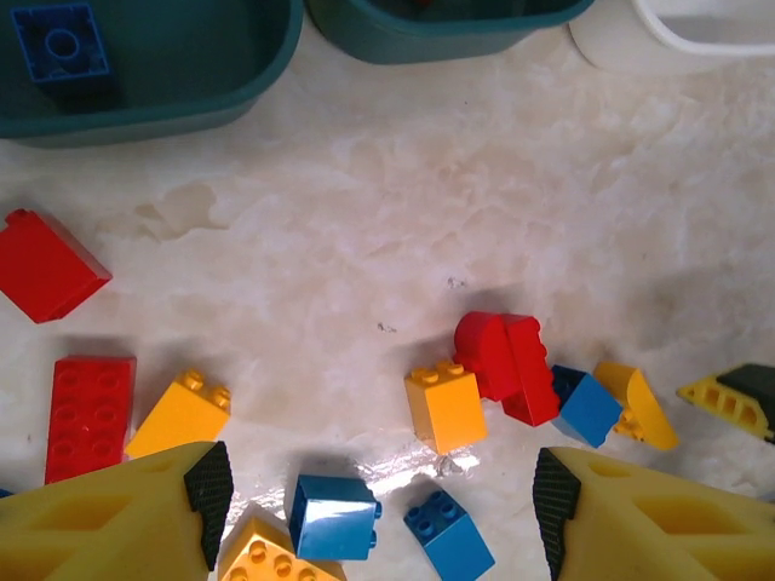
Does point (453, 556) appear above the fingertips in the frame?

no

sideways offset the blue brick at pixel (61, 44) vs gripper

left 14.5 cm

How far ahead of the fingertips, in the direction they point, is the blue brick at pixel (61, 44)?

16.8 cm

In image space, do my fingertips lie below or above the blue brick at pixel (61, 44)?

below

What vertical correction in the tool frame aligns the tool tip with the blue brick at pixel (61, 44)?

up 8.0 cm

